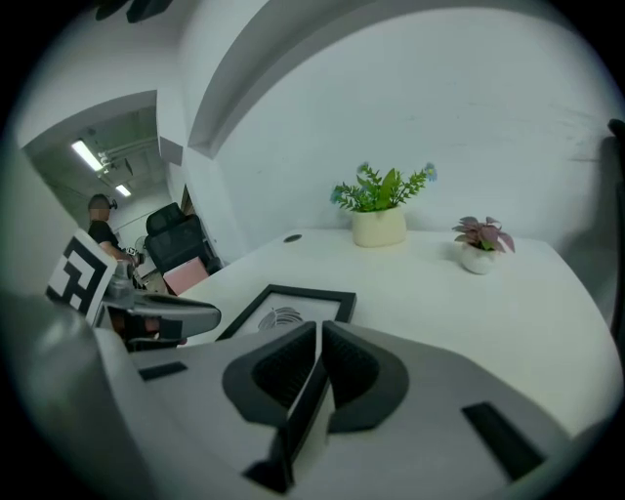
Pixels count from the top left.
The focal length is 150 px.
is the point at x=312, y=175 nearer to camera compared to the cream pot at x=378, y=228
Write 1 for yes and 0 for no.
0

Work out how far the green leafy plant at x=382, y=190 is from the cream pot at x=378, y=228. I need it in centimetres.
7.9 centimetres

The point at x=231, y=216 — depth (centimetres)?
102.1 centimetres

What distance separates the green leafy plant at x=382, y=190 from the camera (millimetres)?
281 millimetres

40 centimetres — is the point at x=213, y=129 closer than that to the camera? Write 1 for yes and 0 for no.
0

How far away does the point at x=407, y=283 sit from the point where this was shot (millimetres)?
191 millimetres

